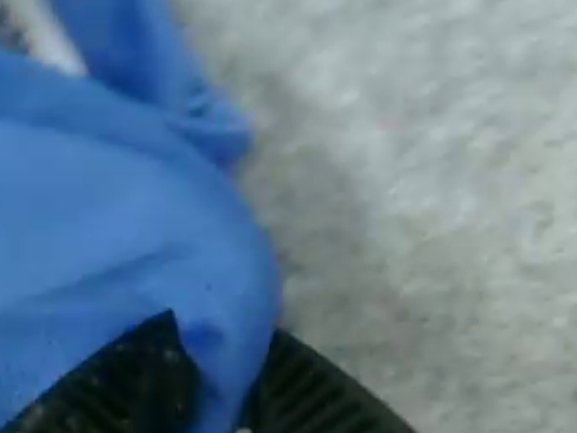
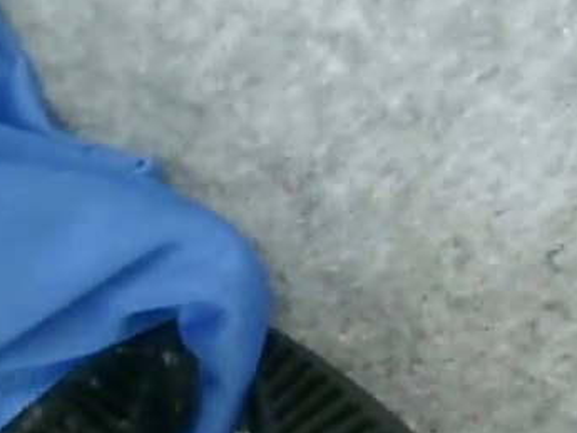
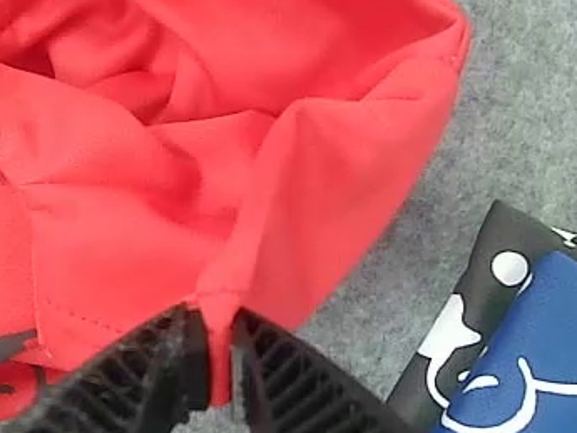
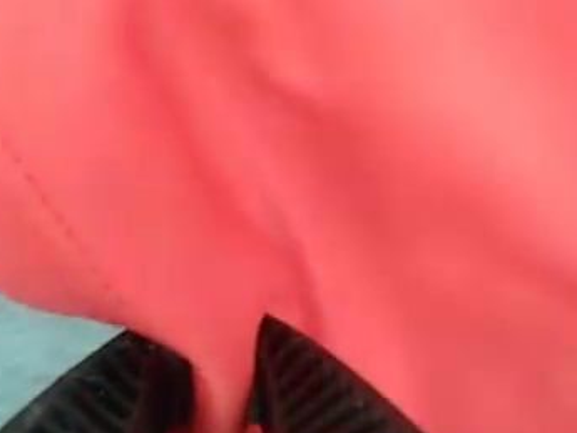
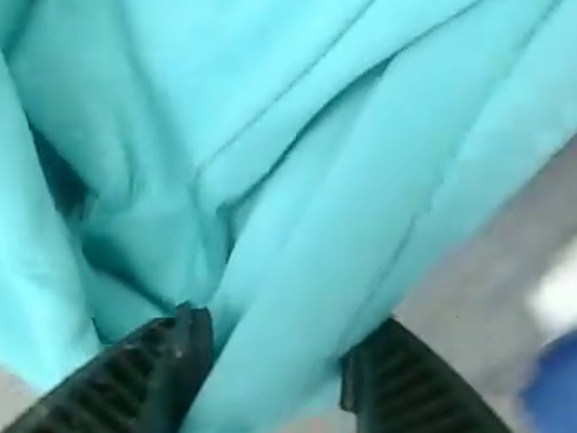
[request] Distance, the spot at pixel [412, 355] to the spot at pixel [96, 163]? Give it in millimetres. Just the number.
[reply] 83
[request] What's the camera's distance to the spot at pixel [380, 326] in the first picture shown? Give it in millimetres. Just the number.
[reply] 123
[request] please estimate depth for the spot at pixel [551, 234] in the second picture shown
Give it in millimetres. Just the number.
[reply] 116
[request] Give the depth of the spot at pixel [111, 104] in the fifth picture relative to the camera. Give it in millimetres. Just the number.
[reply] 164
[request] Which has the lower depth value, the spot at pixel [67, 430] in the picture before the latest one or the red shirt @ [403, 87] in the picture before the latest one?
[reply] spot at pixel [67, 430] in the picture before the latest one
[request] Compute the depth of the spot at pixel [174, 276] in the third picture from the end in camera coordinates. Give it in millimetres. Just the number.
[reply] 188
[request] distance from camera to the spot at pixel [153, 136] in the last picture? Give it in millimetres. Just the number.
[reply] 165
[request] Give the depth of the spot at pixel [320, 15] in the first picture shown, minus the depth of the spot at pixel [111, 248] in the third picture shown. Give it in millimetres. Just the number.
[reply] -86
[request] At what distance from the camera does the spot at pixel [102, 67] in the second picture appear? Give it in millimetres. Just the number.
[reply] 104
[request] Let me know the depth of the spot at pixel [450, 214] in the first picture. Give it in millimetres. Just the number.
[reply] 114
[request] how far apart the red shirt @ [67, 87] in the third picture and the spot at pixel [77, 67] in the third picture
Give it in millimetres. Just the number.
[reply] 10
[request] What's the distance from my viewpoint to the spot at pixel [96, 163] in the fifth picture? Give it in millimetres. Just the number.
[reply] 165
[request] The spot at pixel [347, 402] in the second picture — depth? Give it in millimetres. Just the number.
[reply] 104
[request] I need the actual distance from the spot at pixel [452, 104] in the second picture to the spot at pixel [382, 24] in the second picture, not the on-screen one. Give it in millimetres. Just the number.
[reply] 15
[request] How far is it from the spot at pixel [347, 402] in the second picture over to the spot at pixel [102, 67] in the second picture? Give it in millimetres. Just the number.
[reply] 57
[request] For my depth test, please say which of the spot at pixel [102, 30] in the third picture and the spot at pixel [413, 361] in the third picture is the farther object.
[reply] spot at pixel [413, 361] in the third picture
